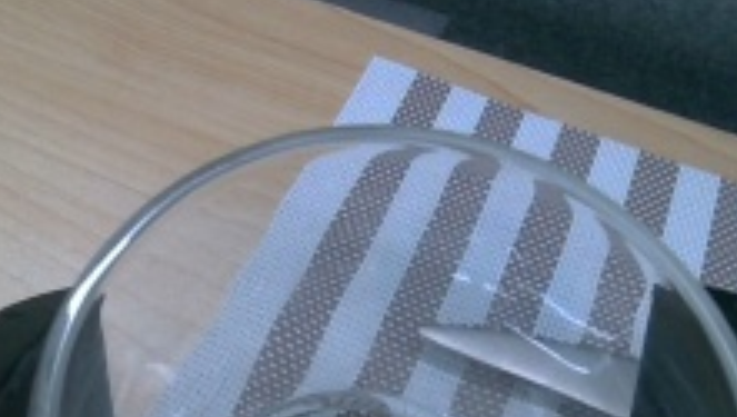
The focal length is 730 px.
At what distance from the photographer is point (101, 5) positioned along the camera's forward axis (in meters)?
0.235

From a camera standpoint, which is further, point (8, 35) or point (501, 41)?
point (501, 41)

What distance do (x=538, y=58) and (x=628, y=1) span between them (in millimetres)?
242

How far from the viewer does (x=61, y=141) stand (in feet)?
0.653

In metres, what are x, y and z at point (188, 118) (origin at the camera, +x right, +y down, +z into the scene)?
(-0.052, -0.026, 0.208)

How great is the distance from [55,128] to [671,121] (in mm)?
179

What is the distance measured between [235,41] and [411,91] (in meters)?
0.058

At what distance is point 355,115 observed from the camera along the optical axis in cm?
21.4

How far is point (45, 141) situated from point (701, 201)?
0.595 ft

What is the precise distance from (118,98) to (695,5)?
1378 mm

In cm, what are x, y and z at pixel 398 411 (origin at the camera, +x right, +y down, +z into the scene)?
(0.6, 4.4, 15.3)

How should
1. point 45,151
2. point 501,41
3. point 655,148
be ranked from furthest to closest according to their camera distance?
point 501,41, point 655,148, point 45,151

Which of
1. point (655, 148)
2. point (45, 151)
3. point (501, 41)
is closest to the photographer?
point (45, 151)

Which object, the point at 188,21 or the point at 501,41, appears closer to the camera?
the point at 188,21

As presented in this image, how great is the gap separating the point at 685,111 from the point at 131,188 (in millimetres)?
1175

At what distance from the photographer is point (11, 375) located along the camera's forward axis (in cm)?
6.8

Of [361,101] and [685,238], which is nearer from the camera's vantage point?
[685,238]

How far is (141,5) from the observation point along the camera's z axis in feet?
0.777

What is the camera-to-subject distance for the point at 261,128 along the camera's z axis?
20.8 cm

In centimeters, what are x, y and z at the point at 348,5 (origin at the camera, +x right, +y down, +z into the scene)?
(-3.9, -35.3, 130.3)

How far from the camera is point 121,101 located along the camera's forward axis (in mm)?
210

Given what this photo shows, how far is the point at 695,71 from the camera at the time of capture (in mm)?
1271

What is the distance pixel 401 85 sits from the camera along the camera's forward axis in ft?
0.731
